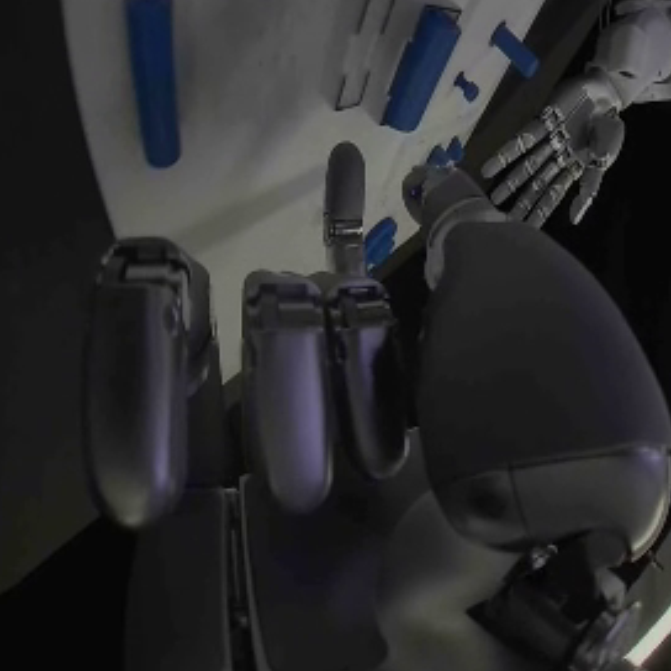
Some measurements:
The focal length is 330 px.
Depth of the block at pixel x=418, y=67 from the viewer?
15.0 centimetres
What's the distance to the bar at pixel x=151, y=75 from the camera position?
8.3 centimetres
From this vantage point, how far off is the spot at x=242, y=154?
15.3 centimetres
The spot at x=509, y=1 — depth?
18.6 centimetres
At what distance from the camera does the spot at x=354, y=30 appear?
13.2 centimetres
